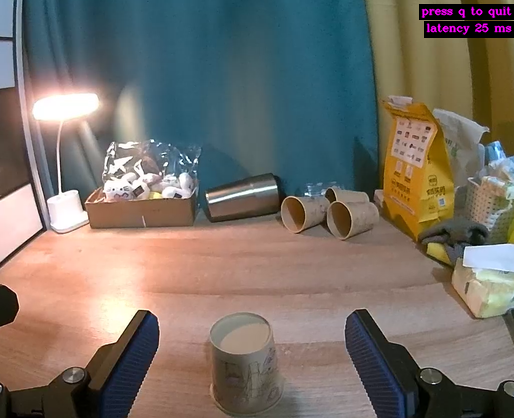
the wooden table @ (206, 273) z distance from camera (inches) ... 19
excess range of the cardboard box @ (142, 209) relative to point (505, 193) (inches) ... 10
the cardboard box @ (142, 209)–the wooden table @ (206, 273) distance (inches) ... 10
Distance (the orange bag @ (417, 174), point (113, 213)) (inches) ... 25
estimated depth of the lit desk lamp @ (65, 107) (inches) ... 22
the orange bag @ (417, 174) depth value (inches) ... 20
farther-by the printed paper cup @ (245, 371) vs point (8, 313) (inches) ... 5
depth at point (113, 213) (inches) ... 25
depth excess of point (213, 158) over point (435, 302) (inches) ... 14
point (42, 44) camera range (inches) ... 21
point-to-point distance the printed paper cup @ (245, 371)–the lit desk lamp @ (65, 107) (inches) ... 25
